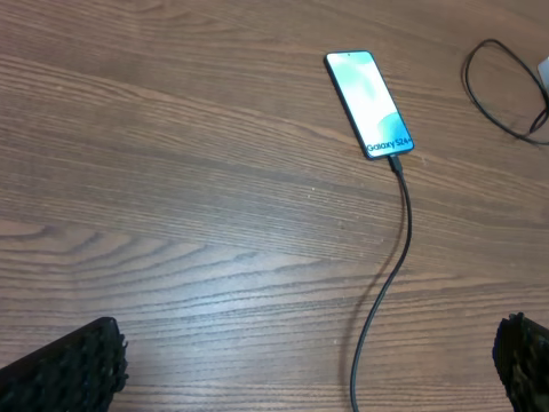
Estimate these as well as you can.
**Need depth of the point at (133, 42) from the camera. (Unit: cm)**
41.5

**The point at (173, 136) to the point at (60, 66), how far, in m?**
0.128

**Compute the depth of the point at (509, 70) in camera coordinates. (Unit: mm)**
609

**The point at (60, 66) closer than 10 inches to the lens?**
no

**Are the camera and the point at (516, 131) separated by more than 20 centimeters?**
yes

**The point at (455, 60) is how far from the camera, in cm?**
57.4

